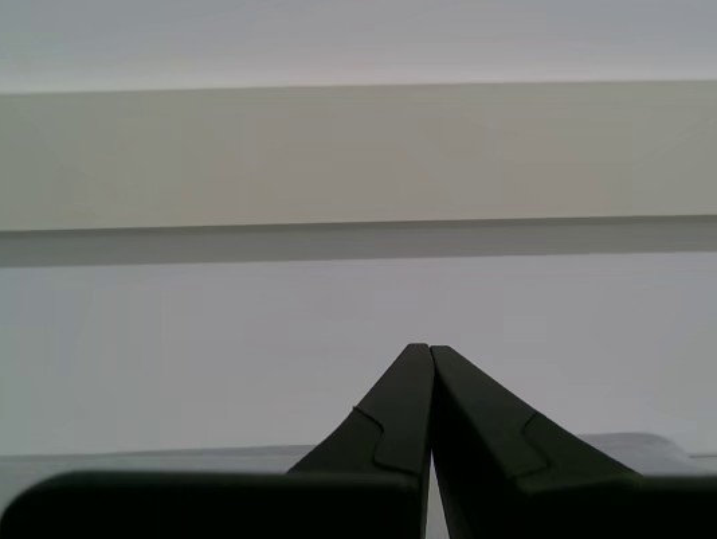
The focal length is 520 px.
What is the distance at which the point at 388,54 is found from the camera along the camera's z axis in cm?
40.7

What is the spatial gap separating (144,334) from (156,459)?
0.499ft

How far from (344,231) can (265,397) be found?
0.199 m

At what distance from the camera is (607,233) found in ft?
1.559

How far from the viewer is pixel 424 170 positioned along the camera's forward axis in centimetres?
41.0

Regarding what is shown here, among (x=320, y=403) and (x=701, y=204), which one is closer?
(x=701, y=204)

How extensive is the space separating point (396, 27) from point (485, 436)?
0.393 meters

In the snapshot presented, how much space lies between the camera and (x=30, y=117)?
0.396 metres

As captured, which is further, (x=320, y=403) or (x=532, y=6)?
(x=320, y=403)

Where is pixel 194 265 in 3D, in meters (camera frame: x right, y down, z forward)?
(-0.151, -0.004, 0.489)

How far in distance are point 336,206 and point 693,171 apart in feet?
0.956

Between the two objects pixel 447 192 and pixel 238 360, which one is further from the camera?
pixel 238 360

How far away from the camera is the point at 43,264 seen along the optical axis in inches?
19.23

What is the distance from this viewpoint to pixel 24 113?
39.5 cm

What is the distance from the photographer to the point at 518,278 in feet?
1.626

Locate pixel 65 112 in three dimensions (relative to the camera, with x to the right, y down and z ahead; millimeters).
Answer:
(-217, -116, 394)

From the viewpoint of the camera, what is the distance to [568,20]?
395 millimetres

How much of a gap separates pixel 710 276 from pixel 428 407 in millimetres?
531

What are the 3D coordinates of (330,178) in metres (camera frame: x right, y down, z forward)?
(-0.021, -0.072, 0.414)

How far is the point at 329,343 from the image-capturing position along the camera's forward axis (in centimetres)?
52.1

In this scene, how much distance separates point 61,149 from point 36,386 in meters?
0.269
